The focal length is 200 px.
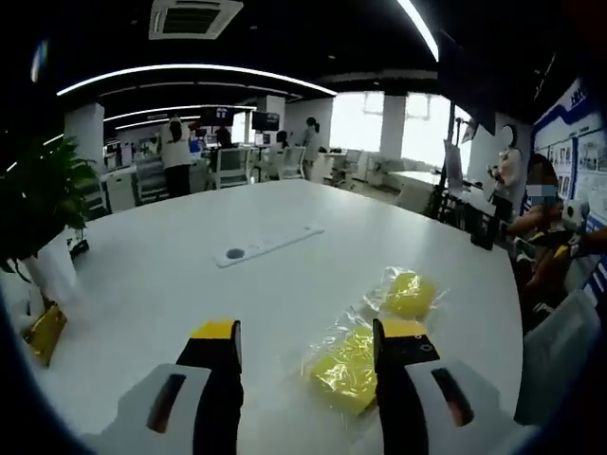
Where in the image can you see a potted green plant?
(32, 204)

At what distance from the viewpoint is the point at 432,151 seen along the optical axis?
3.696 meters

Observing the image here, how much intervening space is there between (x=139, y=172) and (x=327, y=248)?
2965 millimetres

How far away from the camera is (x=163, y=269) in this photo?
32.4cm

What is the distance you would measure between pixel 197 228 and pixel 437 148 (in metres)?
4.836

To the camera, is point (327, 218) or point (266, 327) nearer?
point (266, 327)

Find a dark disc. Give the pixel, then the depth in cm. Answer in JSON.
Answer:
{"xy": [235, 254], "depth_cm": 40.8}

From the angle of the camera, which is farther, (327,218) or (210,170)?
(210,170)

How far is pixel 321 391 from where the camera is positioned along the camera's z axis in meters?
0.165

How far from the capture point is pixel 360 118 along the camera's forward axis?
4.725m

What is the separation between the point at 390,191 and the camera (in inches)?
177.05

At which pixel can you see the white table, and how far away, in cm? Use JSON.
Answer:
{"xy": [152, 284], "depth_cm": 27.9}

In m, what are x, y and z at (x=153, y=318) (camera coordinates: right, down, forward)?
(-0.238, 0.140, 0.216)

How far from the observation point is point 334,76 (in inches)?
152.97

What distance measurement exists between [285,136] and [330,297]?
3185 mm

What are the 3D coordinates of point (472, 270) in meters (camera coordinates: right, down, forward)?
(0.427, 0.112, 0.379)

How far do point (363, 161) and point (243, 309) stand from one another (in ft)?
17.066

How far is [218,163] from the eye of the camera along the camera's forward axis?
2.234m

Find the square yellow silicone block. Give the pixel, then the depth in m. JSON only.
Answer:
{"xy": [347, 370], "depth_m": 0.158}

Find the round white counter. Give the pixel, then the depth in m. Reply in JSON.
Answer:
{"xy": [171, 275], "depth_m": 0.314}

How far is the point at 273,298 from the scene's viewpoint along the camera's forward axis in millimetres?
304

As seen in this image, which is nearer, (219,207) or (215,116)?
(219,207)
